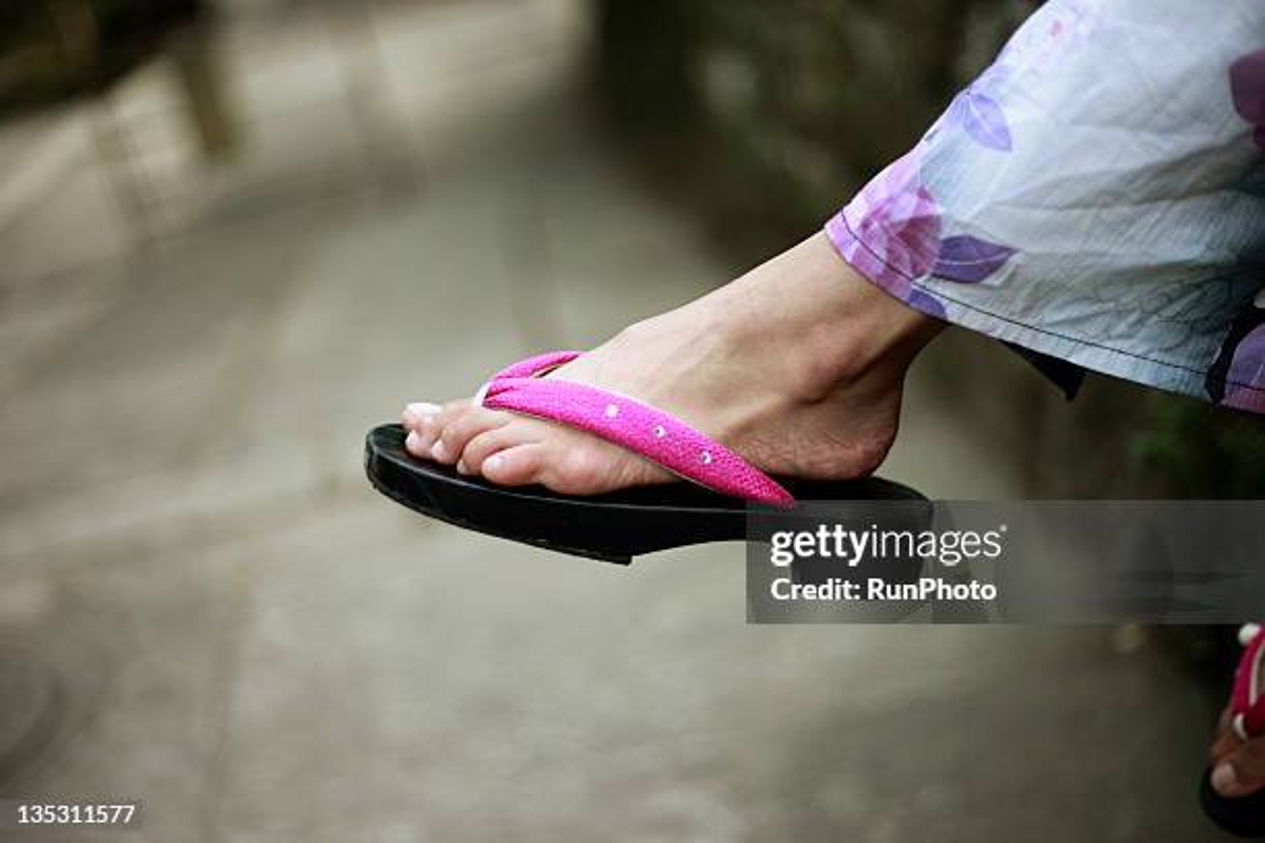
Query: How wide is the pink sandal strap at <629, 426>, so I know how far to open the claw?
Result: 1.9cm, roughly.
Query: Would the zori sandal at <604, 513> go between two walls 16cm apart? (Y/N)
Result: Y
Query: What's the physical length of the pink sandal strap at <629, 426>?
Result: 13.7cm, roughly.
